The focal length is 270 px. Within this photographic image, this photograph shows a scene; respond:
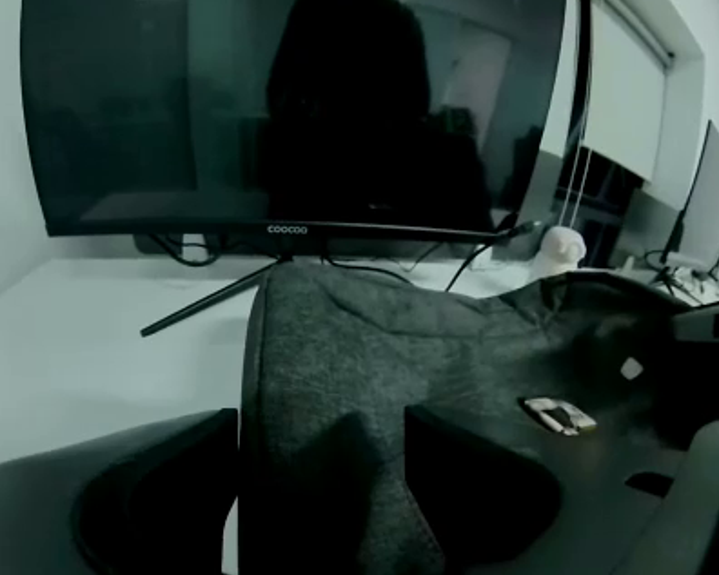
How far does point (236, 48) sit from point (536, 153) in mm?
359

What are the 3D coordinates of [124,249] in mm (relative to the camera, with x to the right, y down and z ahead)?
(-433, -69, 396)

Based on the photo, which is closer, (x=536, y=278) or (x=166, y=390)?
(x=166, y=390)

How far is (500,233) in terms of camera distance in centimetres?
36.4

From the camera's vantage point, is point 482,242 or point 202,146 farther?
point 482,242

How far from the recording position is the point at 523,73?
0.245 metres

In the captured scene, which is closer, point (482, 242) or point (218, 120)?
point (218, 120)

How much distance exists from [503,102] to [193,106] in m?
0.325

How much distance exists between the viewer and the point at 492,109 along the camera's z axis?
10.36 inches

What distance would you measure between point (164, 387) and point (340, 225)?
241 mm

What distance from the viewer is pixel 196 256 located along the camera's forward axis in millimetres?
392

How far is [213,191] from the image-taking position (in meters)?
0.243

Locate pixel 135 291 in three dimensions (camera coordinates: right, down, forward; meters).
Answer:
(-0.312, 0.008, 0.309)

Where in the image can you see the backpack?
(342, 358)

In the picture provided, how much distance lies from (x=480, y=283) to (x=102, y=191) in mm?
582

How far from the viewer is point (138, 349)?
0.228m

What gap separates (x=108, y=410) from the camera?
16.3cm

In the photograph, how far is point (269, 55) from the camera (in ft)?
0.615
